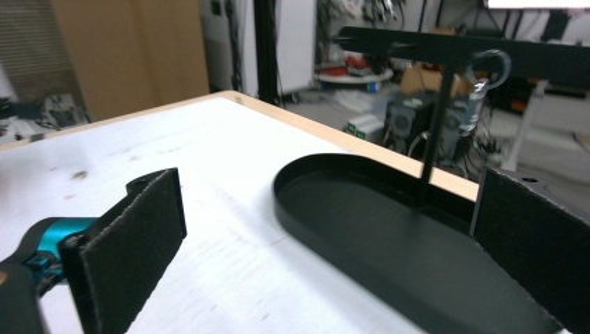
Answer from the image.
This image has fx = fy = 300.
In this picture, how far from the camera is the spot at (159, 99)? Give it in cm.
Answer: 193.2cm.
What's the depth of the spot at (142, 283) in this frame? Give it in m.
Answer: 0.068m.
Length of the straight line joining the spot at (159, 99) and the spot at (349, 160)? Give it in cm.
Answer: 183.6cm.
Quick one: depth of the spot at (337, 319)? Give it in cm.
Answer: 24.0cm.
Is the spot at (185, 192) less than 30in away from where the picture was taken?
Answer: Yes.
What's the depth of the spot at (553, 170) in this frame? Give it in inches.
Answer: 70.0in.
